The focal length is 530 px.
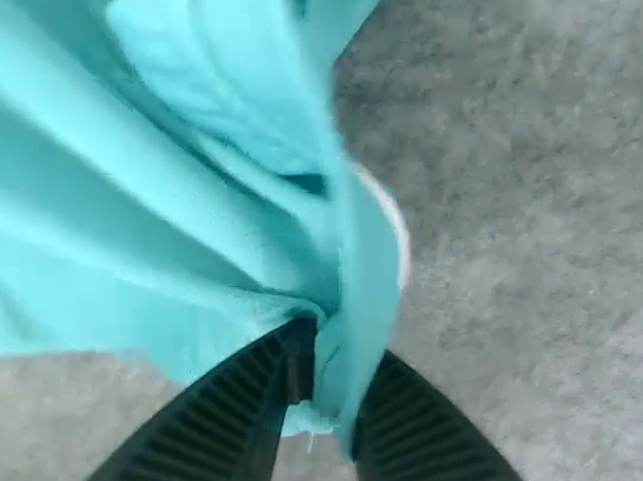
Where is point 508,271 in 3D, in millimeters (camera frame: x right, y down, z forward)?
(64, 11, 180)

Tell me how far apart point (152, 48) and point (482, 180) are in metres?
0.10

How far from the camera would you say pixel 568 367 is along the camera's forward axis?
0.636 ft

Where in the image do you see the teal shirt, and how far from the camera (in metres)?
(141, 201), 0.160 metres

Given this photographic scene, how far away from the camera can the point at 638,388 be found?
19.6 cm

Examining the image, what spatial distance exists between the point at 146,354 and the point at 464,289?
11.5 centimetres

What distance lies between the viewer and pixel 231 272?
0.537ft

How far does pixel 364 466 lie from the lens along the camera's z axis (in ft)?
0.29

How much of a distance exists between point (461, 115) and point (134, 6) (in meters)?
0.10

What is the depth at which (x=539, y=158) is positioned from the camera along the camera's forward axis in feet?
0.54

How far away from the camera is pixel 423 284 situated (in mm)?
184

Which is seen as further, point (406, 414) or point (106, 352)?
point (106, 352)

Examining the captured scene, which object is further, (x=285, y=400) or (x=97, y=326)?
(x=97, y=326)

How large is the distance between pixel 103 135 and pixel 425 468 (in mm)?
122

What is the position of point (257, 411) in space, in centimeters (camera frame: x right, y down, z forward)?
(-1.2, 3.2, 9.9)

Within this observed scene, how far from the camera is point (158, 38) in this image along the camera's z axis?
13.9 cm

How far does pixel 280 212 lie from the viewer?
0.16 meters
